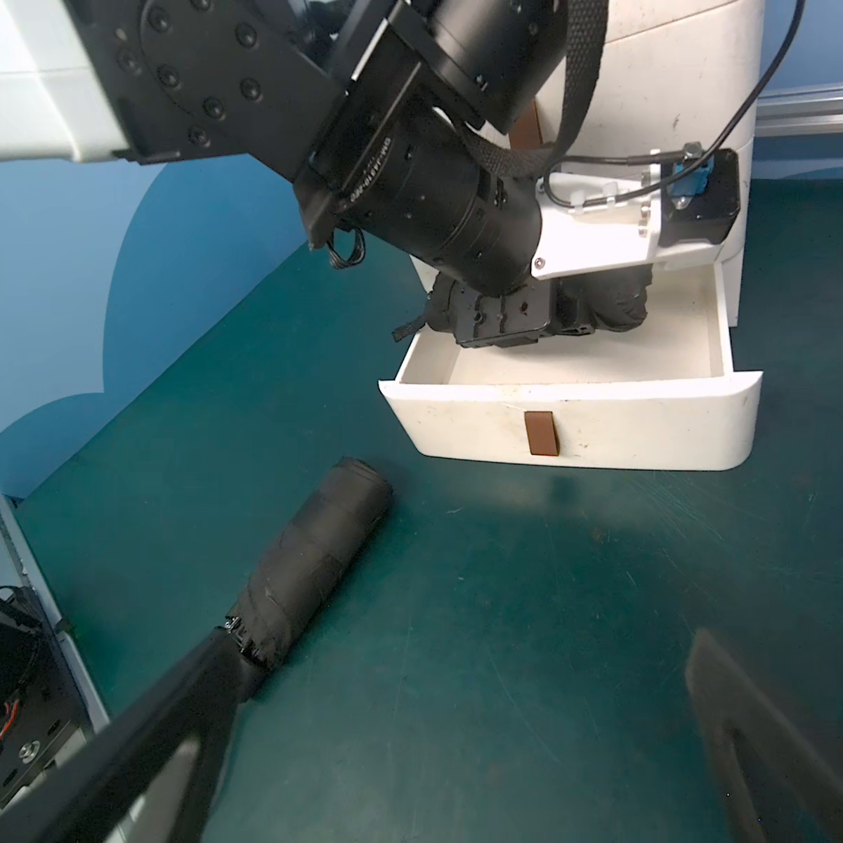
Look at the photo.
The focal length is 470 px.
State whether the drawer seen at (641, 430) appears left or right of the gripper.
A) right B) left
A) right
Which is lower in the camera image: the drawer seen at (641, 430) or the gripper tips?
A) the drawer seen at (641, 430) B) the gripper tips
B) the gripper tips
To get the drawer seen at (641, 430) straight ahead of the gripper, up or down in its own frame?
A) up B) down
B) down
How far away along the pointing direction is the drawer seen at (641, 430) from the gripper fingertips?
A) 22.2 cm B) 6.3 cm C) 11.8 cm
A) 22.2 cm
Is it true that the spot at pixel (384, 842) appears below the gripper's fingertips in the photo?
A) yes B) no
A) yes
